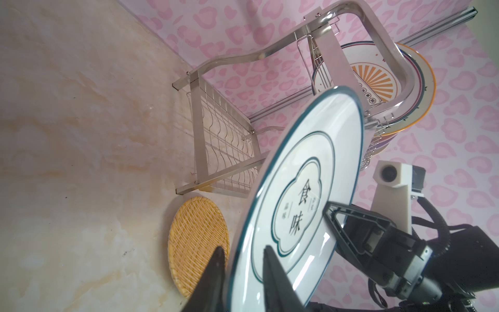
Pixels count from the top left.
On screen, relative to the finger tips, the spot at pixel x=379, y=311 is lower.
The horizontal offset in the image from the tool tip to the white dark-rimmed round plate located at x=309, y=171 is 0.050 m right.
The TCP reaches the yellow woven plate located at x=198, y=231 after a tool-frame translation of 0.094 m left, 0.207 m down and 0.195 m forward.
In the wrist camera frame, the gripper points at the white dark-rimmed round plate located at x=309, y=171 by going up.
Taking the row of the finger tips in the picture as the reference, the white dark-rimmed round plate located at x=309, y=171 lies above it.
